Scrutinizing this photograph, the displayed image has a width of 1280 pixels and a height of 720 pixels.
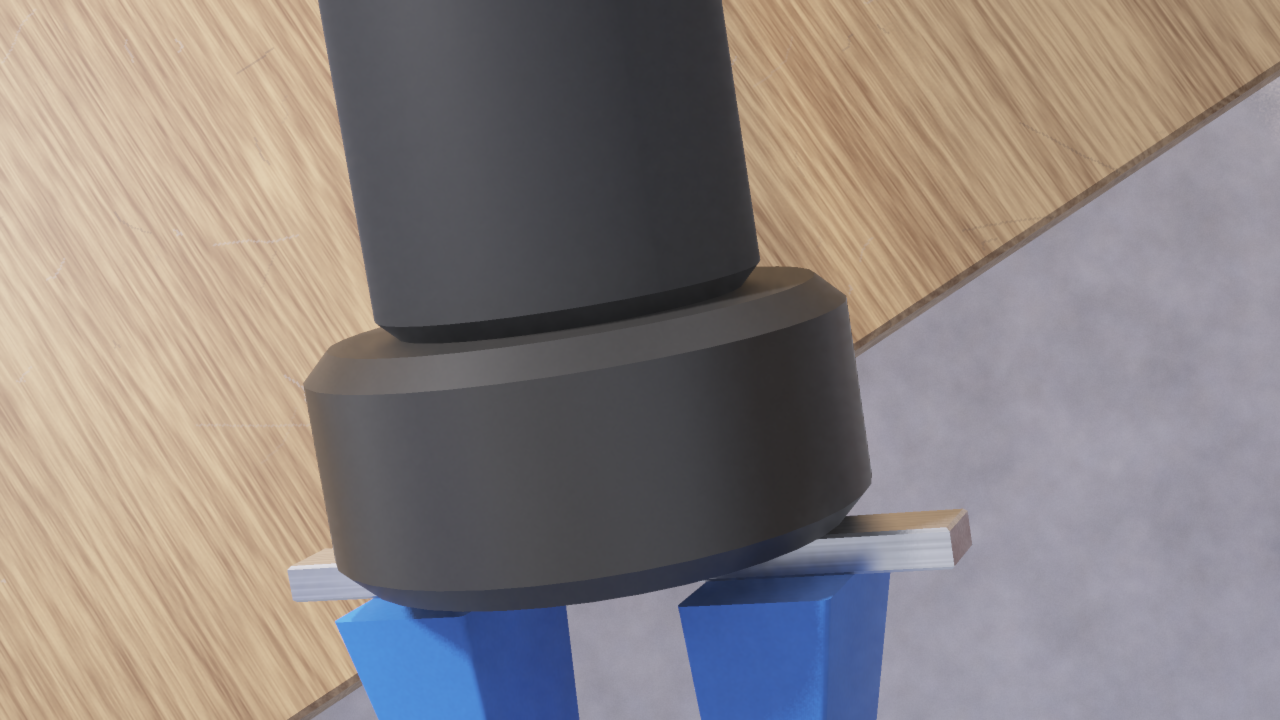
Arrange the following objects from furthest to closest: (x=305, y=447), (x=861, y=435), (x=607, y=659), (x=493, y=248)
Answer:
1. (x=607, y=659)
2. (x=305, y=447)
3. (x=861, y=435)
4. (x=493, y=248)

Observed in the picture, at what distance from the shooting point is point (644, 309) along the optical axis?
0.265 metres

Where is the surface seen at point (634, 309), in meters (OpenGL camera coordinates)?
(-0.001, 0.007, -0.264)

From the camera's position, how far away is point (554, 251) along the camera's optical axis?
10.19 inches

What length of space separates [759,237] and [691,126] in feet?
1.087

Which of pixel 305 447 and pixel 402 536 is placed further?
pixel 305 447

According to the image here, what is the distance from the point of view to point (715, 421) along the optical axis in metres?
0.254

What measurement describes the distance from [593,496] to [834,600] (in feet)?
0.127

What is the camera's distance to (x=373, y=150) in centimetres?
26.8

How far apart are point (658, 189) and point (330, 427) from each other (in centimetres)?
5.6

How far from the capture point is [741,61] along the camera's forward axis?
604 millimetres

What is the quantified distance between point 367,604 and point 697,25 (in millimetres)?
104

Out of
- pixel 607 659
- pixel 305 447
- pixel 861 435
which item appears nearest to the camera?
pixel 861 435

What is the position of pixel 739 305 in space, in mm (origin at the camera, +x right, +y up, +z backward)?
(13, 7, -261)

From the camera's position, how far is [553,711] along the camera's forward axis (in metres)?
0.309

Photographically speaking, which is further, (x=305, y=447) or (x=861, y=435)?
(x=305, y=447)

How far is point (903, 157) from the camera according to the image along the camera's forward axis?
23.59 inches

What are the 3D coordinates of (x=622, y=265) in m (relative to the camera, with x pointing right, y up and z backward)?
(-0.002, 0.013, -0.261)

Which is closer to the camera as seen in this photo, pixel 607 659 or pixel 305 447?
pixel 305 447

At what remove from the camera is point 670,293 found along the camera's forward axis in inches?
10.42

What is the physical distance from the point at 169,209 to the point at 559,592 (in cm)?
37.7

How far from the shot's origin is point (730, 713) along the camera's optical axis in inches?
10.76

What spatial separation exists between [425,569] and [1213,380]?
114.1 centimetres
